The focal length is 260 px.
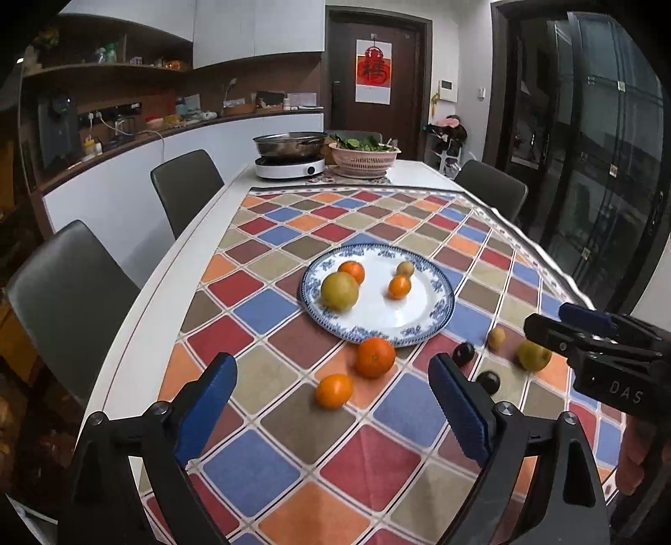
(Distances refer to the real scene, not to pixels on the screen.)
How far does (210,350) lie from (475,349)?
32.8 cm

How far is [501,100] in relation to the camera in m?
1.237

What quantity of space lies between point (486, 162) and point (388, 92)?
3.650ft

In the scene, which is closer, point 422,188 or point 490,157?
point 422,188

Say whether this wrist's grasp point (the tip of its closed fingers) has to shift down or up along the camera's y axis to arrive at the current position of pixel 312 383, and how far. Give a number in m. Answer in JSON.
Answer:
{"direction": "down", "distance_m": 0.067}

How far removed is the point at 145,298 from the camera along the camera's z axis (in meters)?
0.344

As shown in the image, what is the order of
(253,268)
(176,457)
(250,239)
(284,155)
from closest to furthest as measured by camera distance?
(176,457)
(253,268)
(250,239)
(284,155)

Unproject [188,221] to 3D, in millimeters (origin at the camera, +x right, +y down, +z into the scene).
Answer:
(-488, -215, 754)

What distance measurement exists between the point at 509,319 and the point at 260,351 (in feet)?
1.151

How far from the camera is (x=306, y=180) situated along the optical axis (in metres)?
0.807

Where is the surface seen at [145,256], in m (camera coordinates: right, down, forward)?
(-0.874, -0.133, 0.967)

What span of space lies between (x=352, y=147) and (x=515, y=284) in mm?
734

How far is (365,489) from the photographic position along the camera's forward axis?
0.167 metres

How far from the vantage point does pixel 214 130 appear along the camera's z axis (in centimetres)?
157.9

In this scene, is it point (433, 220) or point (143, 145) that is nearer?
point (433, 220)

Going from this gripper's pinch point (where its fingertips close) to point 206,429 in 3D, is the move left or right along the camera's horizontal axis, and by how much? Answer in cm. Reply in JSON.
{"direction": "left", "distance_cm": 4.6}

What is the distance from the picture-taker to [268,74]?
1554mm

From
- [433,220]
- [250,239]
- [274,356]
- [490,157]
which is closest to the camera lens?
[274,356]

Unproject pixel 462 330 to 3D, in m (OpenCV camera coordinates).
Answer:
(0.172, 0.060, 0.308)

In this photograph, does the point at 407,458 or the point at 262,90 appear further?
the point at 262,90

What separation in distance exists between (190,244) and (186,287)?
0.152m

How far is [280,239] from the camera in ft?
1.594

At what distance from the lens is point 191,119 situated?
156.6cm

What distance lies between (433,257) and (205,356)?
1.320ft

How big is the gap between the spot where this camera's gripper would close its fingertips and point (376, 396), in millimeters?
142

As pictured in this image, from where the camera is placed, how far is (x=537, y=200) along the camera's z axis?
49.41 inches

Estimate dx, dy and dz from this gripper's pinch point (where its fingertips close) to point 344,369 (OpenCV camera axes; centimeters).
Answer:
(1.3, 5.6, 13.7)
